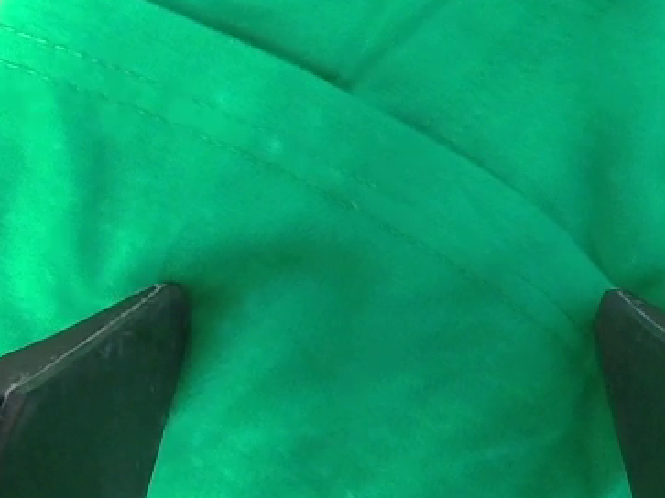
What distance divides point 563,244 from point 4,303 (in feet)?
0.372

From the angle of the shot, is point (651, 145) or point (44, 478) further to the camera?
point (651, 145)

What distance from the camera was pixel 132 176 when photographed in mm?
146

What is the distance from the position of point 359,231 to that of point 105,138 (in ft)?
0.175

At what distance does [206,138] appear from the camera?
0.142m

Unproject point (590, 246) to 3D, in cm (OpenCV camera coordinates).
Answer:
(5.4, -0.1, 14.6)

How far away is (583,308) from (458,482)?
46 millimetres

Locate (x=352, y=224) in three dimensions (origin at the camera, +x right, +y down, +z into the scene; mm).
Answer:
(4, -5, 143)

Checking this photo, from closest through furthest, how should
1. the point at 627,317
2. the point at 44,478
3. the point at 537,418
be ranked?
the point at 44,478, the point at 627,317, the point at 537,418

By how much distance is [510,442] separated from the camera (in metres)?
0.152

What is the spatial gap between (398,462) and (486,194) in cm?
6.0

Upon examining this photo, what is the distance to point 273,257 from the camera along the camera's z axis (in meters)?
0.146

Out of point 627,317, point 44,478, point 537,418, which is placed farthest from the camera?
point 537,418

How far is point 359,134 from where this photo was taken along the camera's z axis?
142mm

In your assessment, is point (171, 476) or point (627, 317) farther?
point (171, 476)

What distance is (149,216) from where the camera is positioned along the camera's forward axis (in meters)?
0.146

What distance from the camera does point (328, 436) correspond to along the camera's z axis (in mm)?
154

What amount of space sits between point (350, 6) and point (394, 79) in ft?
0.055

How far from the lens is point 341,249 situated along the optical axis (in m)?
0.145

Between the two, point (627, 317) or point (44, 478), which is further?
point (627, 317)

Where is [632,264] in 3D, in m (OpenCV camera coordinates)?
(0.063, 0.003, 0.146)

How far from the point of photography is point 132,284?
14.8cm

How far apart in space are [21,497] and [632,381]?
0.324 feet
